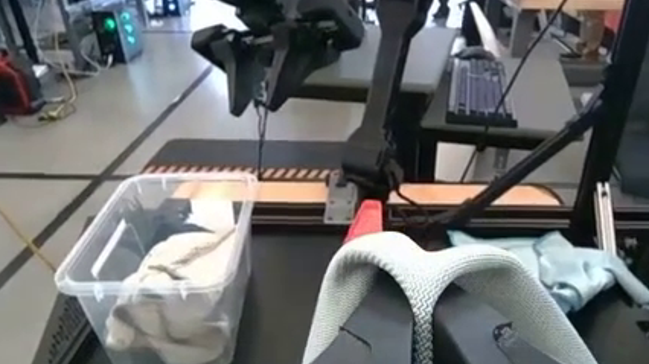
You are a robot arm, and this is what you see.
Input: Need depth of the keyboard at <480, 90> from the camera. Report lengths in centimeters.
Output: 118.4
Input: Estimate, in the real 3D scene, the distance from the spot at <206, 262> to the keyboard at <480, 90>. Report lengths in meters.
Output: 0.830
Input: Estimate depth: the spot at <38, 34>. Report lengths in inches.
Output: 183.7
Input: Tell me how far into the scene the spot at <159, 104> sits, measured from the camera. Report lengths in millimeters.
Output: 4175
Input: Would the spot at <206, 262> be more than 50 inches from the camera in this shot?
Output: No
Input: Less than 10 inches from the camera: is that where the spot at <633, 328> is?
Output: No
